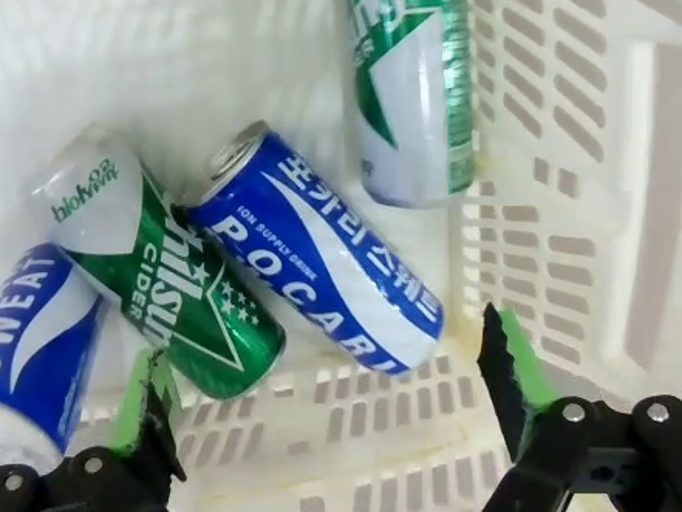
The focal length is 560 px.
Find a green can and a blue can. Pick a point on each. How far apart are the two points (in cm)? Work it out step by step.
Green can: pixel (413, 40), depth ≈ 21.6 cm
Blue can: pixel (322, 252), depth ≈ 23.3 cm
Gap in the image plane ≈ 9.3 cm
Depth gap = 23.3 − 21.6 = 1.7 cm
Straight-line distance = √(gap in the image plane² + depth gap²) = √(9.3² + 1.7²) = 9.5 cm
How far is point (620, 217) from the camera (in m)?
0.16
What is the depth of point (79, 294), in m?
0.22
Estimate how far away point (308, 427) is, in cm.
25.5
